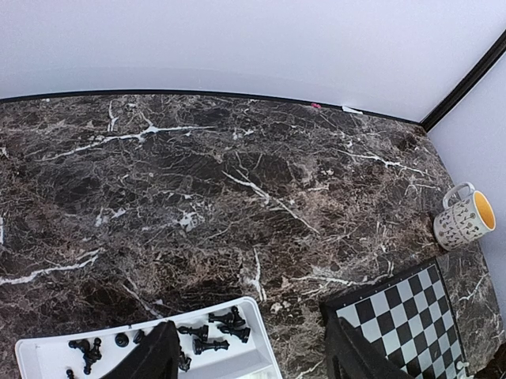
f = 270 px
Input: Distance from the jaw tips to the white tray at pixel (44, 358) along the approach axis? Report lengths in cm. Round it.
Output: 5
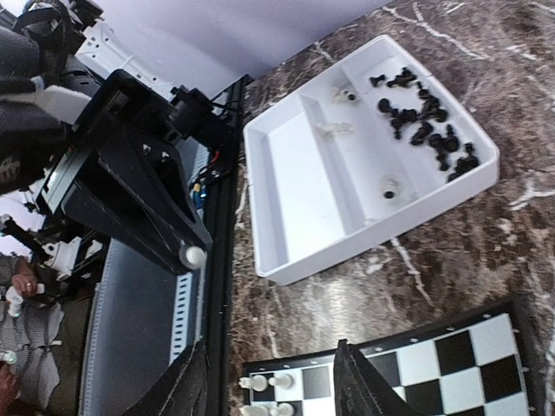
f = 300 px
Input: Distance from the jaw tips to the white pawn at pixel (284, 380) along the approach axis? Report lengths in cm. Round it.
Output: 10
